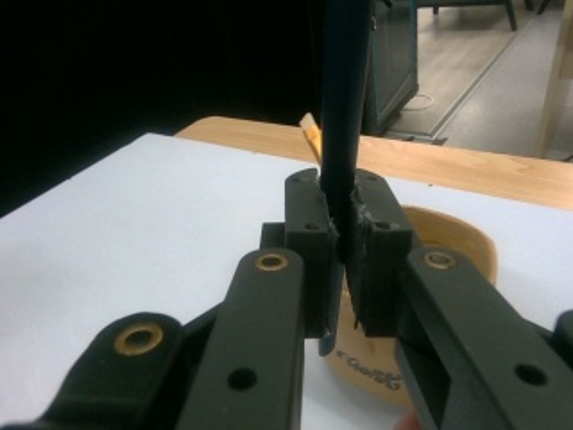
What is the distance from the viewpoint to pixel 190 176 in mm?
426

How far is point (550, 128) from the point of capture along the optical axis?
1.420 metres

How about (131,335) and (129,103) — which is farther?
(129,103)

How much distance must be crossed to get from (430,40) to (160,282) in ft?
10.338

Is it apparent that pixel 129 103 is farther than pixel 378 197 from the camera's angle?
Yes

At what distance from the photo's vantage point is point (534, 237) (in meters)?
0.260

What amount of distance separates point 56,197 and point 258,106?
1.068 m

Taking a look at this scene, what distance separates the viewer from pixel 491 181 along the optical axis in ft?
1.151

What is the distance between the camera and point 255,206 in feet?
1.169

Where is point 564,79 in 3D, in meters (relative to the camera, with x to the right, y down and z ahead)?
(0.925, -0.450, 1.243)

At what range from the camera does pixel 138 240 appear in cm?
35.0

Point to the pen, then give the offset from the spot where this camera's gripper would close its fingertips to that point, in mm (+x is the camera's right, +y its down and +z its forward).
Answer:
(342, 108), offset (-1, -30, -27)

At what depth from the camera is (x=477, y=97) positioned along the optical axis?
198.4 centimetres

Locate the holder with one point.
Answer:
(452, 242)

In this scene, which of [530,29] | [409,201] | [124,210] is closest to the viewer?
[409,201]

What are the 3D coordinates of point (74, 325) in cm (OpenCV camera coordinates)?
(-15.2, 7.9, 28.5)

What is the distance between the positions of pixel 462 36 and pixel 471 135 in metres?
1.536

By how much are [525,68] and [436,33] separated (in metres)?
1.056

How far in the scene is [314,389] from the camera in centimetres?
20.9
